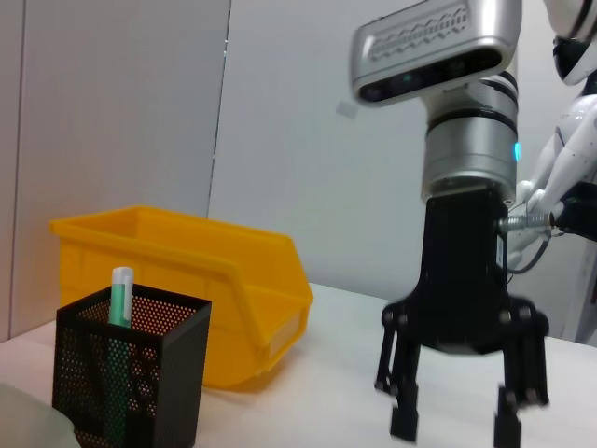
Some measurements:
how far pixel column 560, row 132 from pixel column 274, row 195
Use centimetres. 154.1 cm
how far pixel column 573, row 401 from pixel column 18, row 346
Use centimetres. 54.7 cm
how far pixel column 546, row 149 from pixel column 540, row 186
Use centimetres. 14.0 cm
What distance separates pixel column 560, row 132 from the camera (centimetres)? 204.5 cm
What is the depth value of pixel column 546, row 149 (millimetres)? 2127 mm
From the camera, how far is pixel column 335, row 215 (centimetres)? 87.7 cm
